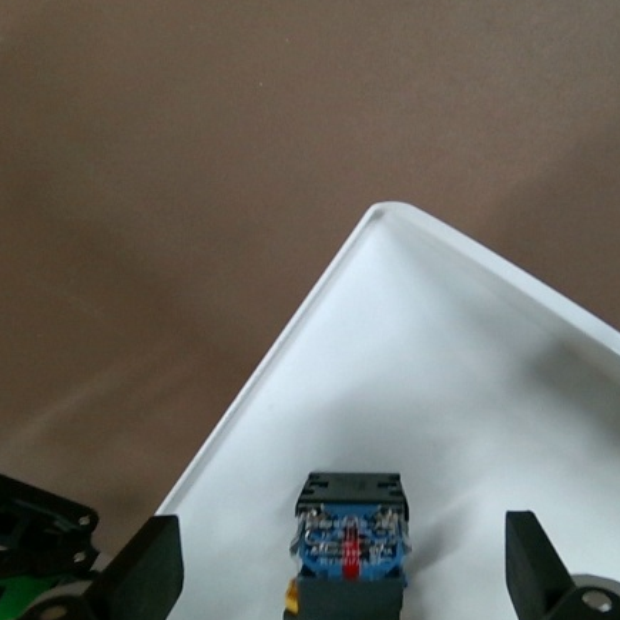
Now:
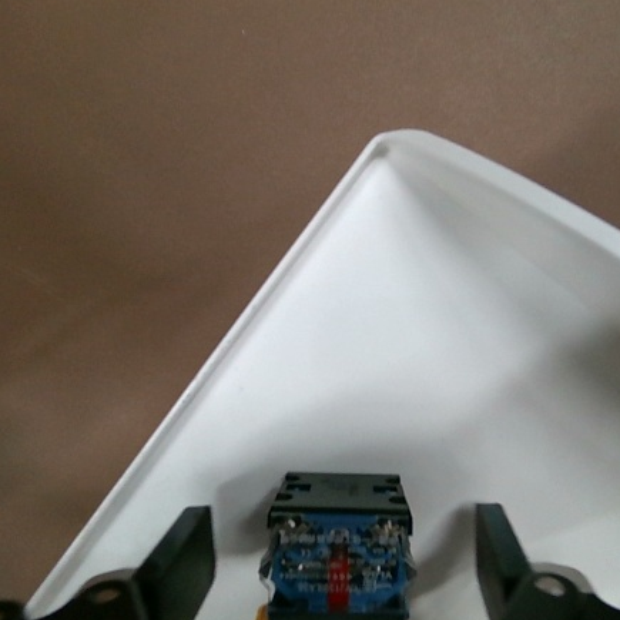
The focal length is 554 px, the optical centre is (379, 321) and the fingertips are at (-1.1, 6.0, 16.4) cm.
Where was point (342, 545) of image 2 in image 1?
[353, 529]
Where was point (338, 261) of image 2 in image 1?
[345, 301]
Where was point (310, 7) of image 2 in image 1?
[318, 59]
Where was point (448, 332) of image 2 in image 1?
[437, 357]
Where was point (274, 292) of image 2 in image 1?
[295, 330]
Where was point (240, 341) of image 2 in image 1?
[268, 370]
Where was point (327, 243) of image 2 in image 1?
[336, 286]
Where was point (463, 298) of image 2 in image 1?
[450, 329]
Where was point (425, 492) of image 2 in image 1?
[419, 484]
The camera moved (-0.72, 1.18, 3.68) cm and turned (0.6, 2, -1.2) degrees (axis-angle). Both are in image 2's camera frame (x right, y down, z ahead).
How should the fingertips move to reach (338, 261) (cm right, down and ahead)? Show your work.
Same point in image 1: (345, 301)
Lens distortion: small
Without the rotation = (345, 301) rotated by (-0.6, -2, 1.2) degrees = (326, 306)
Shift in y = 306 − 261 = 45 px
Pixels from centre = 306 − 321 = -15 px
Depth = (focal length × move down − pixels from centre × move ahead) ÷ shift = (554 × 1.18 − (-15) × 3.68) ÷ 45 = (653.72 − (-55.2)) ÷ 45 = 708.92 ÷ 45 = 15.8 cm
Right of the camera = (x − centre x) × depth ÷ focal length = (338 − 379) × 15.8 ÷ 554 = -1.2 cm
Down from the camera = (y − centre y) × depth ÷ focal length = (261 − 321) × 15.8 ÷ 554 = -1.7 cm
From the fingertips = (right, down, depth) − fingertips = (-1.2, -1.7, 15.8) − (-1.1, 6.0, 16.4) = (-0.1, -7.7, -0.6) cm
If I closed now, would that point be between the fingertips? no
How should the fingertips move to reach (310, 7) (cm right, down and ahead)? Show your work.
Same point in image 1: (318, 59)
Lens distortion: small
Without the rotation = (318, 59) rotated by (-0.6, -2, 1.2) degrees = (304, 64)
Shift in y = 64 − 7 = 57 px
Pixels from centre = 64 − 321 = -257 px
Depth = (focal length × move down − pixels from centre × move ahead) ÷ shift = (554 × 1.18 − (-257) × 3.68) ÷ 57 = (653.72 − (-945.76)) ÷ 57 = 1599.48 ÷ 57 = 28.1 cm
Right of the camera ≈ -3.6 cm
Down from the camera ≈ -16.1 cm
From the fingertips = (right, down, depth) − fingertips = (-3.6, -16.1, 28.1) − (-1.1, 6.0, 16.4) = (-2.5, -22.1, 11.7) cm
If I closed now, would that point be between the fingertips? no
